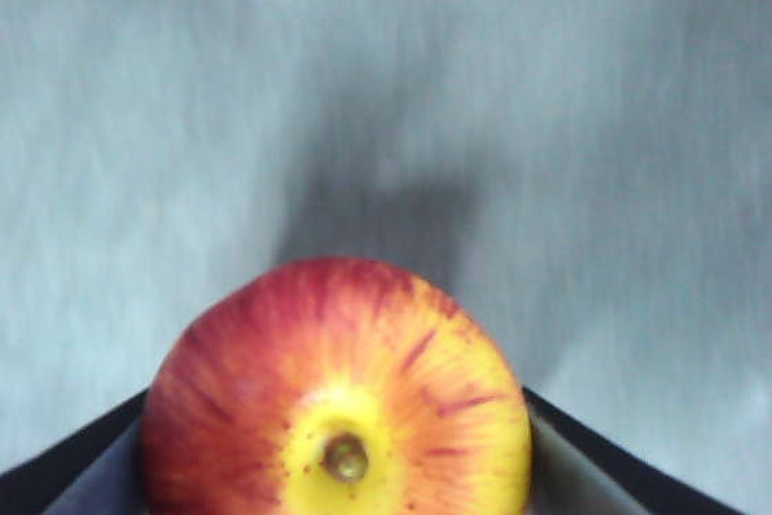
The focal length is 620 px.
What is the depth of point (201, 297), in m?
0.167
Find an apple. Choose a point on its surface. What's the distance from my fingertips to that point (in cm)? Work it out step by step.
Where the fingertips would meet: pixel (341, 401), depth ≈ 13.4 cm
Apple: pixel (339, 436), depth ≈ 9.2 cm
Forward = object depth - fingertip depth = 9.2 - 13.4 = -4.2 cm
Right of the fingertips ≈ 0.0 cm
Down from the fingertips ≈ -0.3 cm
Distance = sqrt(forward^2 + right^2 + down^2) = sqrt((-4.2)^2 + 0.0^2 + (-0.3)^2) = 4.2 cm
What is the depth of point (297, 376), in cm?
9.4
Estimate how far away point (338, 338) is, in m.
0.095
